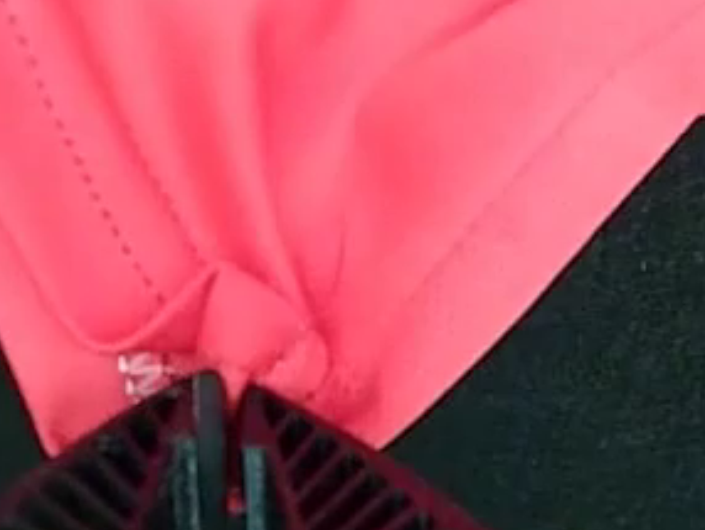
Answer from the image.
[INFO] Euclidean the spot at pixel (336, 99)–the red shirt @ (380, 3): 1.3 centimetres.
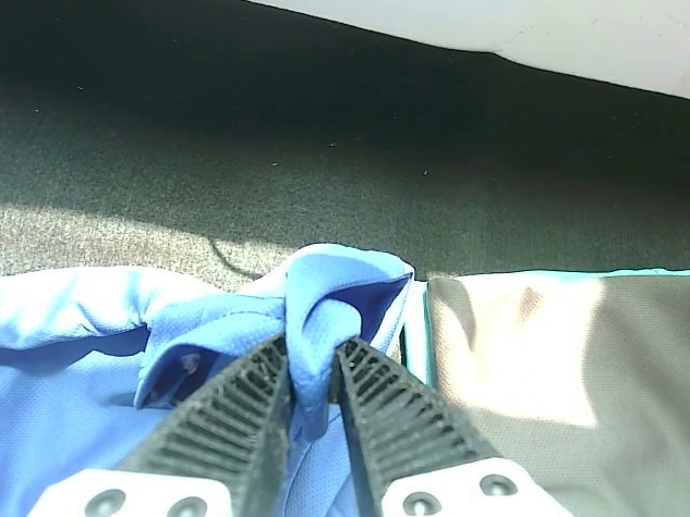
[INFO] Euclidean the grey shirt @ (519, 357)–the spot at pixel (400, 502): 17.1 centimetres.
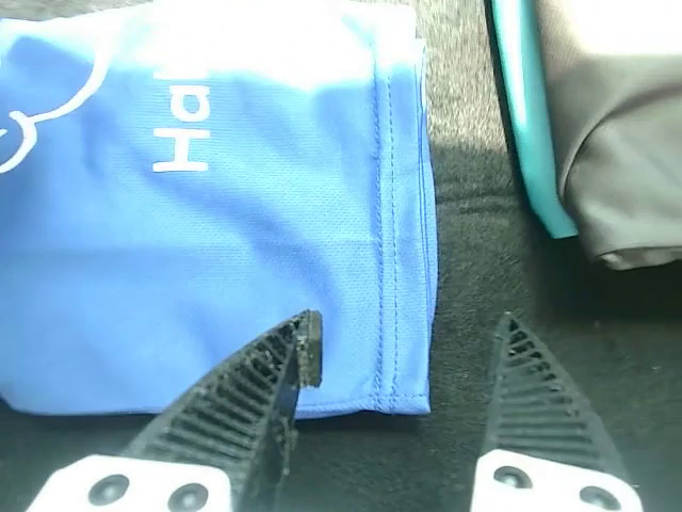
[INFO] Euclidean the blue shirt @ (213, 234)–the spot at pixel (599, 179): 13.6 centimetres.
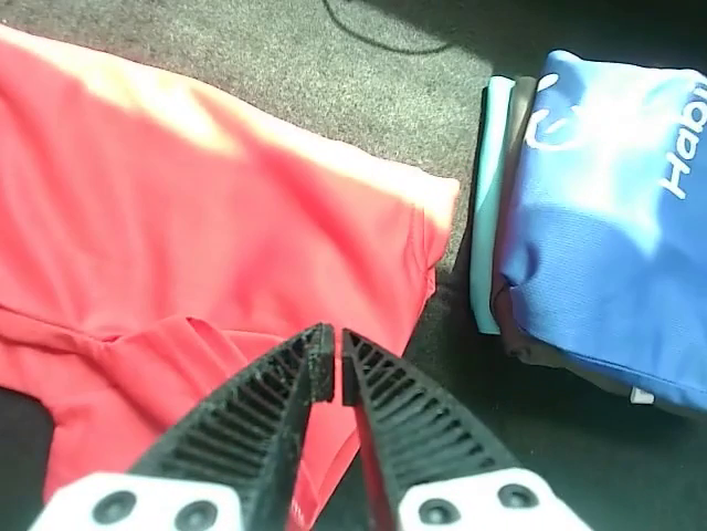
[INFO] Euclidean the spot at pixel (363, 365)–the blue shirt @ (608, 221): 15.0 centimetres.
